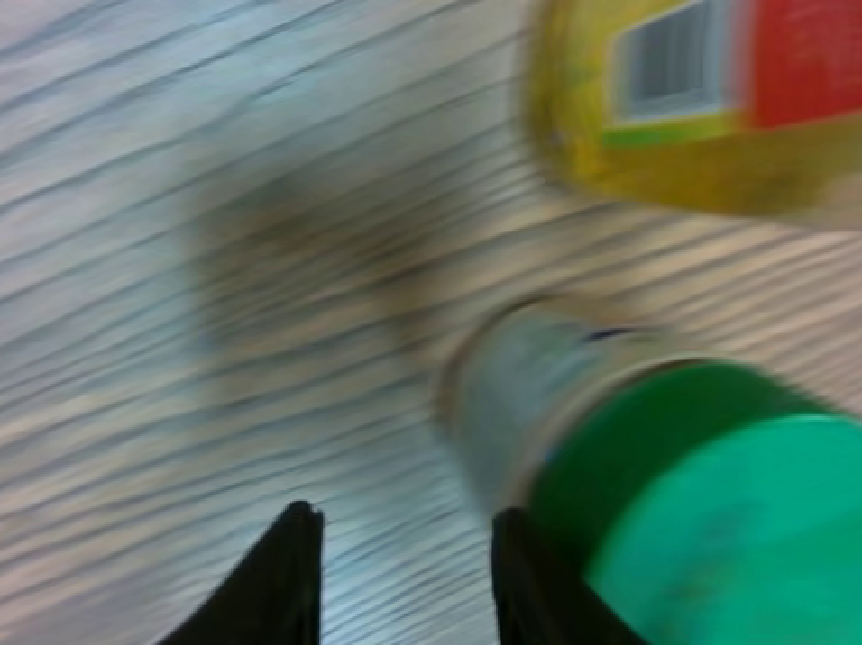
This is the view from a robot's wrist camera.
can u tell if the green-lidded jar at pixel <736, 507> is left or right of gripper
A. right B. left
A
